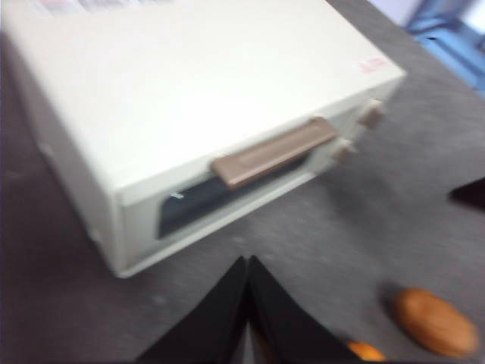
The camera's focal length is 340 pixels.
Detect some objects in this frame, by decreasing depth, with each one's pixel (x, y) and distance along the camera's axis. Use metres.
orange object: [430, 320]; 0.406 m
orange object: [365, 351]; 0.373 m
white toaster oven: [165, 123]; 0.265 m

